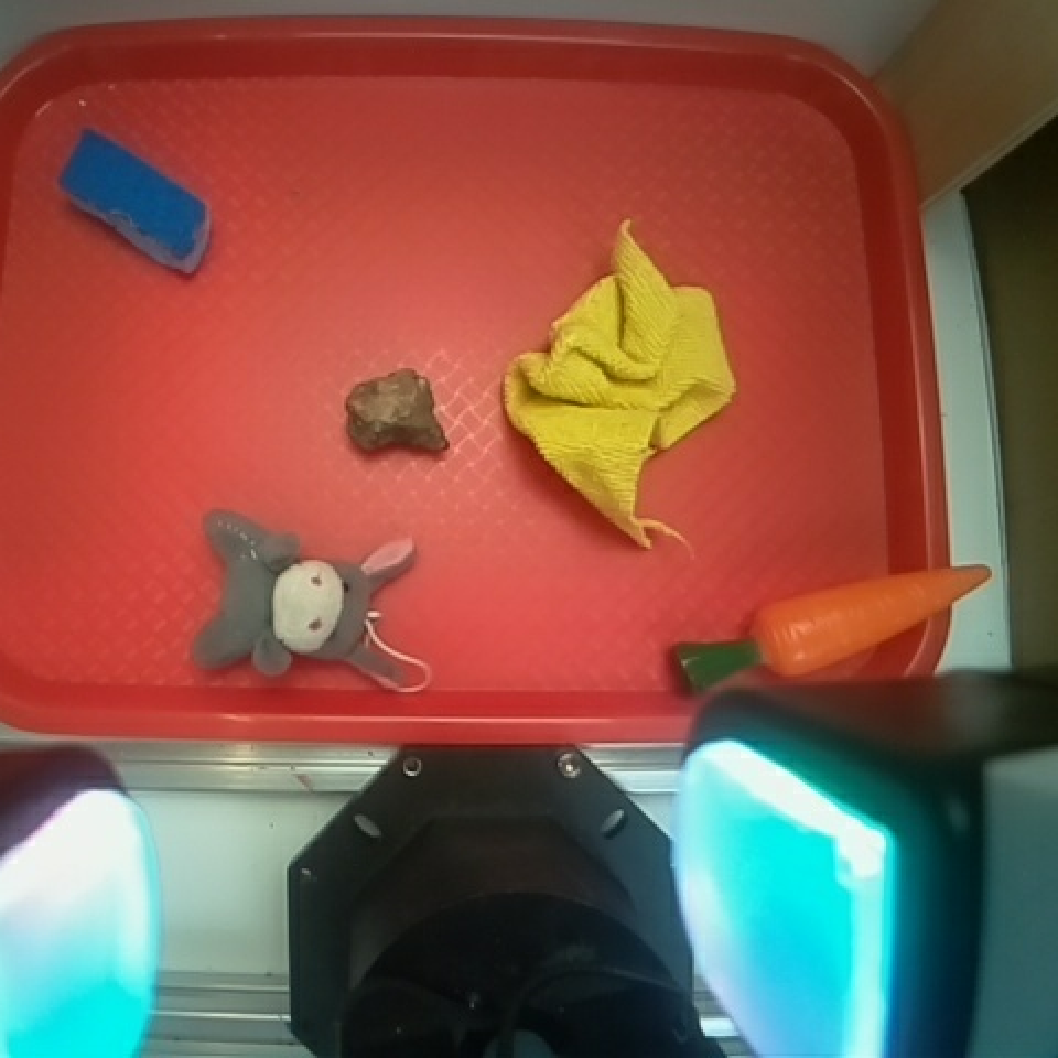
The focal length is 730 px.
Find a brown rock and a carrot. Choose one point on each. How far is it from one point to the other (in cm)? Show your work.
Brown rock: at (393, 408), depth ≈ 26.7 cm
Carrot: at (847, 620), depth ≈ 27.2 cm
Difference in the image plane ≈ 19.0 cm
Depth difference = 27.2 − 26.7 = 0.5 cm
Total distance = √(difference in the image plane² + depth difference²) = √(19.0² + 0.5²) = 19.0 cm
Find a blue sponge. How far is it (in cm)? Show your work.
Position in the image: (135, 197)
Edge pixels: (70, 155), (206, 250)
Apparent span = √((206 − 70)² + (250 − 155)²) = 166 px
Actual span ≈ 6.9 cm
Distance = focal length × actual span ÷ apparent span = 730 × 6.9 ÷ 166 = 30.3 cm
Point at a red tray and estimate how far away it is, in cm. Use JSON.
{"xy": [435, 708], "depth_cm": 28.1}
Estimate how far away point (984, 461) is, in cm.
30.5
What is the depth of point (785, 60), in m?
0.301
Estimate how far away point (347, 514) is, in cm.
29.4
